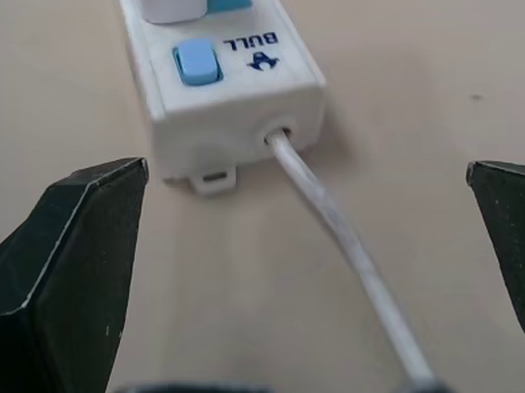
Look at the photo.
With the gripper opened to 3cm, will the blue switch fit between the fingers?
yep
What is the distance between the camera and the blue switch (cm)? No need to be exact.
The distance between the lens and the blue switch is 17cm.
